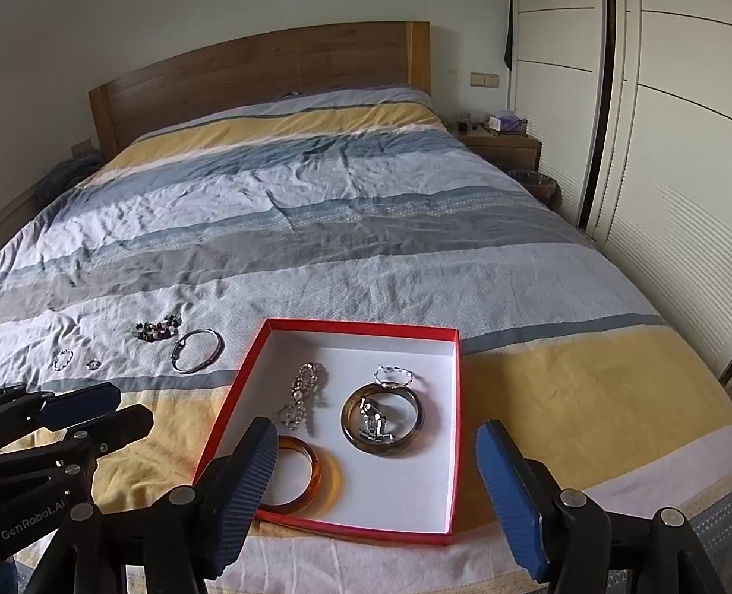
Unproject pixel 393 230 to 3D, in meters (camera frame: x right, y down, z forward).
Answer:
(0.045, -0.110, 0.597)

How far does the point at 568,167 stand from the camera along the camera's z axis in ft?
4.636

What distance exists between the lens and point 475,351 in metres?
0.374

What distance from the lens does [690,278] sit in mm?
805

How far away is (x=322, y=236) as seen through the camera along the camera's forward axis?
597 millimetres

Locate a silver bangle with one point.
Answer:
(196,350)

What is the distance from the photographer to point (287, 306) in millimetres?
456

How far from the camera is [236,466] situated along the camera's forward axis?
0.302ft

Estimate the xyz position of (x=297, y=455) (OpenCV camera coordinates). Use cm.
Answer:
(-6.1, 13.9, 29.9)

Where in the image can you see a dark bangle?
(380, 421)

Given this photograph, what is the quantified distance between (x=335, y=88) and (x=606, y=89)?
1.235 m

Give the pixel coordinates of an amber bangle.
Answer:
(315, 476)

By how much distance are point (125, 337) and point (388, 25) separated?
1818 mm

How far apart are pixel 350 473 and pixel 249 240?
46.0 cm

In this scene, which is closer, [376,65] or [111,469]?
[111,469]

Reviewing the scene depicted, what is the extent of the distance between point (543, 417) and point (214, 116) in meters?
1.679

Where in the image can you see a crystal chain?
(303, 394)

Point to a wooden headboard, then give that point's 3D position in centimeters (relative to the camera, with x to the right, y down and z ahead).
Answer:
[262,74], at (-52.5, -113.6, 155.5)

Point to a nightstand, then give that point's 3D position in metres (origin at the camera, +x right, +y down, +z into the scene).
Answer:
[499,142], at (0.634, -0.761, 1.584)

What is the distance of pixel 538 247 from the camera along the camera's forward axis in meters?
0.537

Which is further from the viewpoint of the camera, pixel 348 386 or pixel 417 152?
pixel 417 152

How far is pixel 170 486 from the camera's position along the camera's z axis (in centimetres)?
27.1

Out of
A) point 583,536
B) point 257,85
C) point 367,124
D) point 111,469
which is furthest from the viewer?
point 257,85
